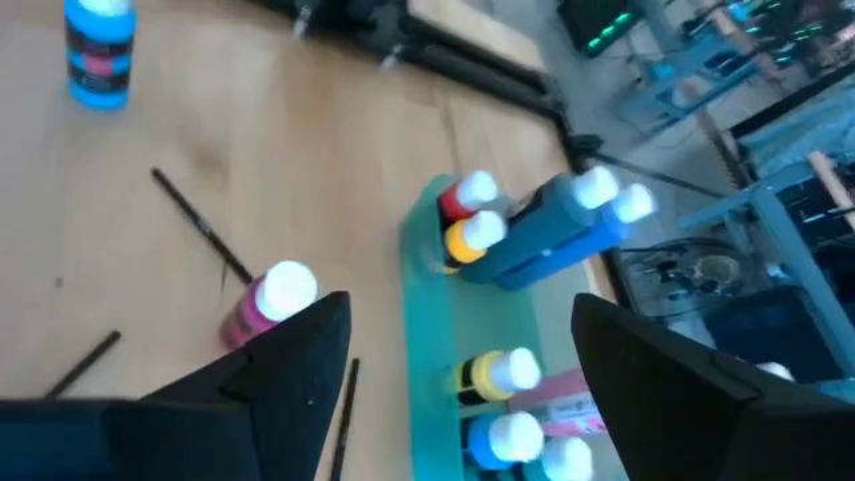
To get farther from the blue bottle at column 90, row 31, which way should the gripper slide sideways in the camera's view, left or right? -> right
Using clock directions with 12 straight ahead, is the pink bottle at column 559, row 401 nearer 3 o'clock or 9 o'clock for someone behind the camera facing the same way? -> 3 o'clock
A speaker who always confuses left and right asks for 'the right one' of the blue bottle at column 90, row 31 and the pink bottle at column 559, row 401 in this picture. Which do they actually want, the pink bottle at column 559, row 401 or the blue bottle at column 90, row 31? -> the blue bottle
